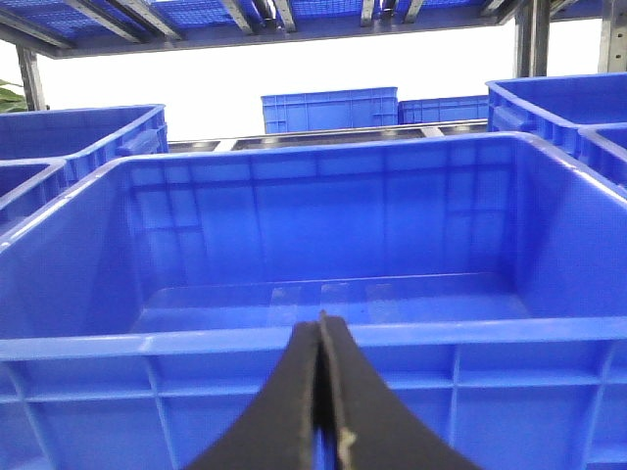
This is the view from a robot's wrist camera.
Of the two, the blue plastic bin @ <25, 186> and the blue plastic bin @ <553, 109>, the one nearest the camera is the blue plastic bin @ <25, 186>.
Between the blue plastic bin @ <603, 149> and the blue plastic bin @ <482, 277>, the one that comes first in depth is the blue plastic bin @ <603, 149>.
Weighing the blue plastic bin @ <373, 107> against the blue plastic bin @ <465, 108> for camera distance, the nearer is the blue plastic bin @ <373, 107>.
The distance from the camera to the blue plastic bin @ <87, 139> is 83.7 centimeters.
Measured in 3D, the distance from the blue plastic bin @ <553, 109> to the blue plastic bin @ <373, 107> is 76.6 centimeters.
